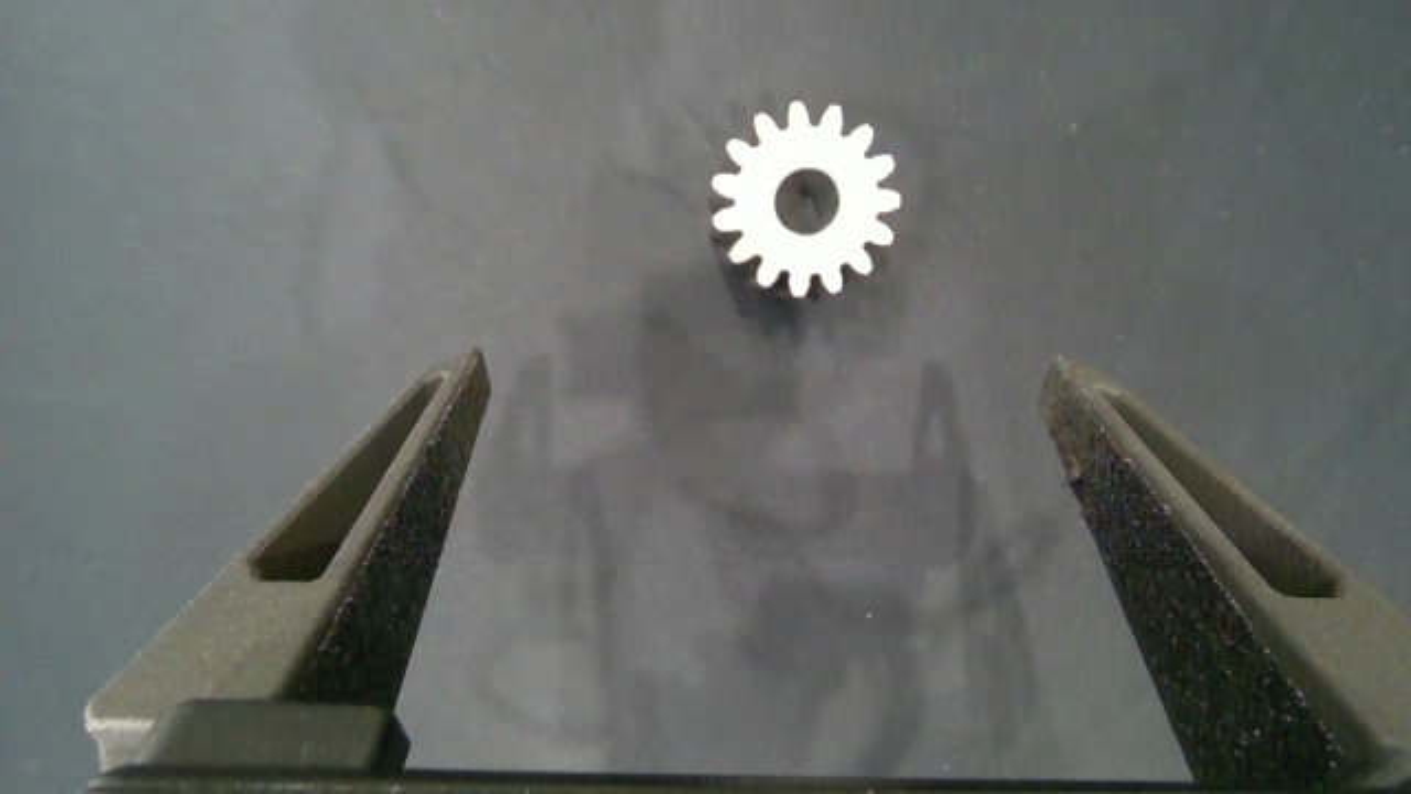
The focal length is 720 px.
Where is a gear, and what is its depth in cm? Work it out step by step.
Pixel: (810, 164)
Edges: (728, 144), (867, 242)
Apparent size = sqrt((867 - 728)^2 + (242 - 144)^2) = 170 px
Physical size: about 3.8 cm
Depth = focal length * physical size / apparent size = 720 * 3.8 / 170 = 16.1 cm
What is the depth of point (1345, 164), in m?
0.186
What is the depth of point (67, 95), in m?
0.172
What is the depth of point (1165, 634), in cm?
8.9
